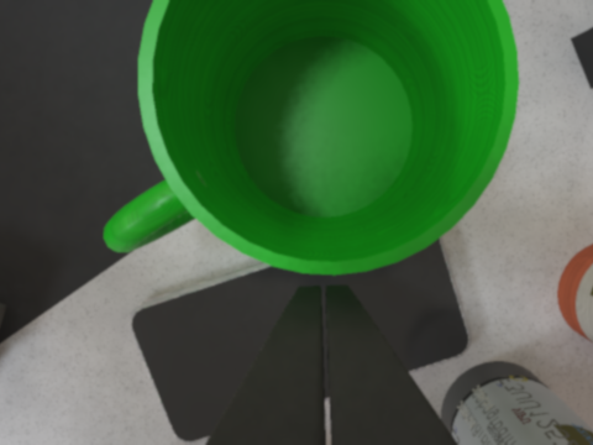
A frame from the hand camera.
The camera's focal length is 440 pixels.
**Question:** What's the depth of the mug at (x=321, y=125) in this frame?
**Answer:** 0.191 meters

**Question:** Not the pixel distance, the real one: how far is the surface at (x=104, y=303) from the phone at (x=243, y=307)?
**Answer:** 0.066 meters

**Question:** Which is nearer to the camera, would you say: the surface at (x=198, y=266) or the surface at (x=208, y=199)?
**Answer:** The surface at (x=208, y=199)

